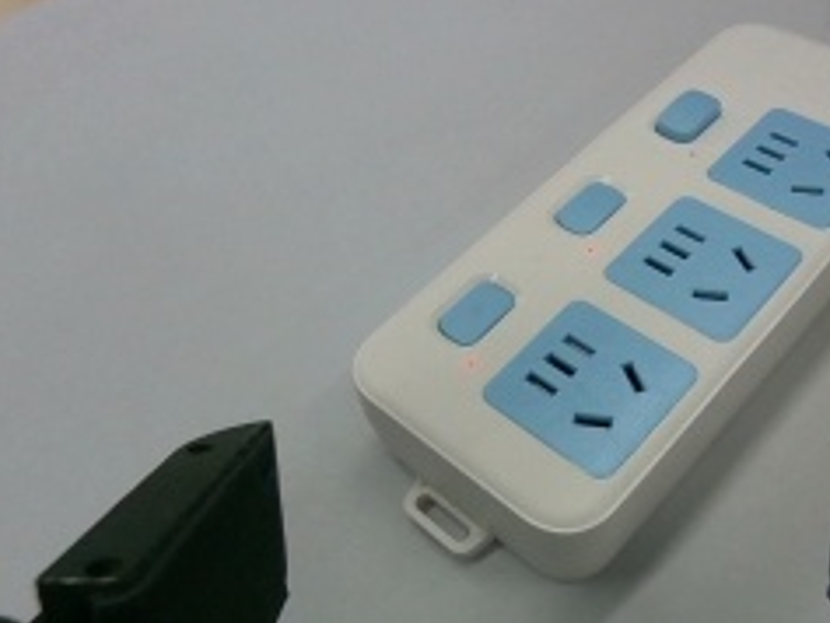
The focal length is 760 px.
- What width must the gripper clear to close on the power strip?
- Best guess: 0.073 m.
